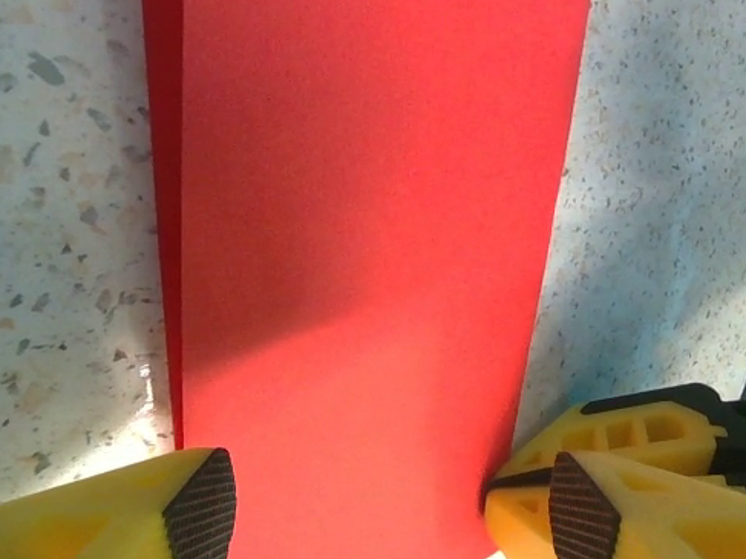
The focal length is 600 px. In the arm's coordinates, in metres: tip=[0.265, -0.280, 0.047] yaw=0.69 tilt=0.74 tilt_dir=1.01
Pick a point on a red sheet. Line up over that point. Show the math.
Red sheet: at (380, 42)
Spot straight below the gripper: (282, 401)
Offset right in the picture ≈ 0.023 m
Offset up in the picture ≈ 0.068 m
Picture right, in the arm's axes = (cos(yaw), sin(yaw)) = (cos(0.69), sin(0.69)) = (0.771, 0.637)
Picture up, in the arm's axes = (-sin(yaw), cos(yaw)) = (-0.637, 0.771)
Move = offset right * picture right + offset up * picture up = 0.023 * (0.771, 0.637) + 0.068 * (-0.637, 0.771) = (-0.026, 0.067) m
Goal = tip + move = (0.265, -0.280) + (-0.026, 0.067) = (0.239, -0.213) m
Length of the move = sqrt((-0.026)^2 + 0.067^2) = 0.072 m
Lined up before the move (within 0.02 m)? 0.072 >= 0.02, so no
